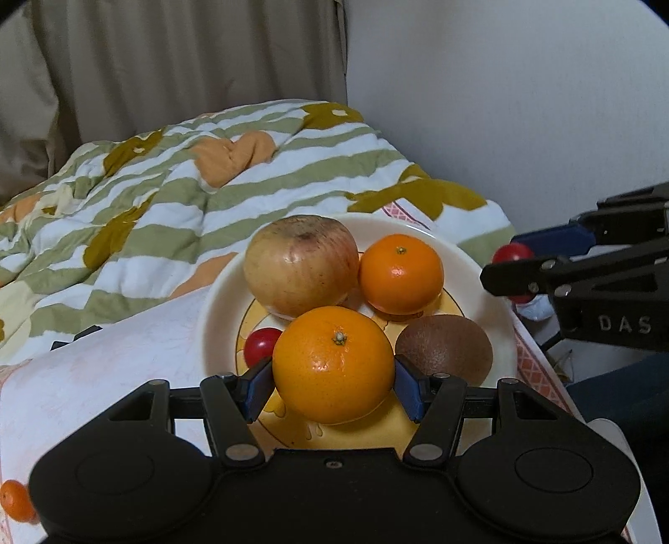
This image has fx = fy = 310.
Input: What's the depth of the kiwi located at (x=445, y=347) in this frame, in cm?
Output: Estimated at 16 centimetres.
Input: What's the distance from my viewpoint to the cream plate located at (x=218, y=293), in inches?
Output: The depth is 8 inches.
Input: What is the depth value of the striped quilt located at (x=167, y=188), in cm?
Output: The depth is 57 centimetres.
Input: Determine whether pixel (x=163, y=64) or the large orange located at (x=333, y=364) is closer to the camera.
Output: The large orange located at (x=333, y=364), by the look of it.
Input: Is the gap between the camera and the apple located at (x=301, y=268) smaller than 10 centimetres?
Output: No.
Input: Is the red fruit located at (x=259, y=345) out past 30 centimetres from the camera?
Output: No.
